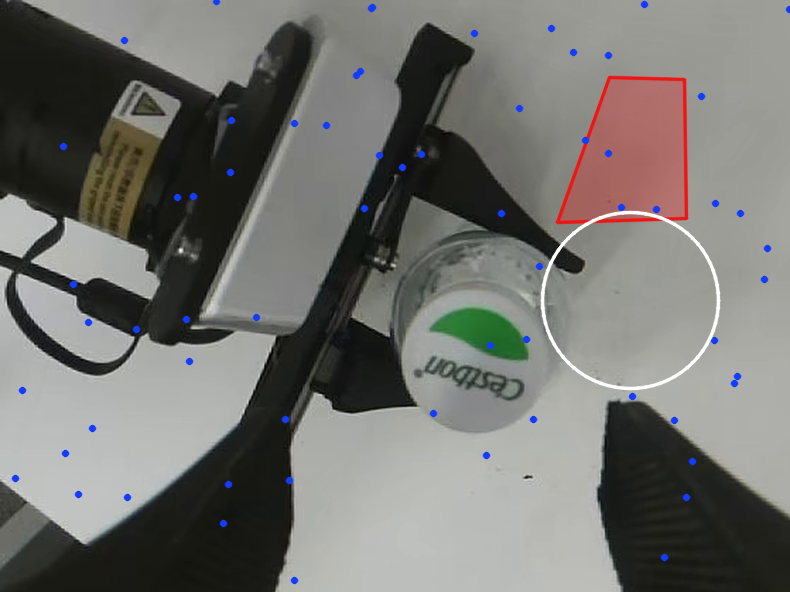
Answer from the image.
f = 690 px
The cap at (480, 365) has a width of 0.03 metres.
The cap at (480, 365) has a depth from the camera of 0.15 metres.
